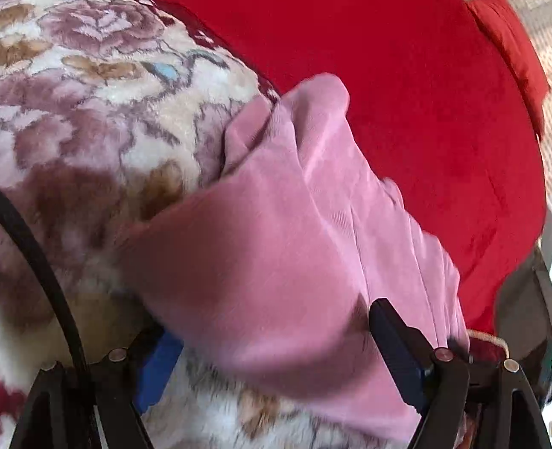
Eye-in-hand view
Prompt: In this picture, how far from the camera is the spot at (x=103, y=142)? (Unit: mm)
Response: Around 112 mm.

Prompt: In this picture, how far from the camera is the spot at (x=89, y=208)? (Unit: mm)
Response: Around 95 mm.

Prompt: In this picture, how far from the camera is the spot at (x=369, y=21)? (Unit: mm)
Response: Around 338 mm.

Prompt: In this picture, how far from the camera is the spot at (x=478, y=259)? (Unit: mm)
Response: Around 540 mm.

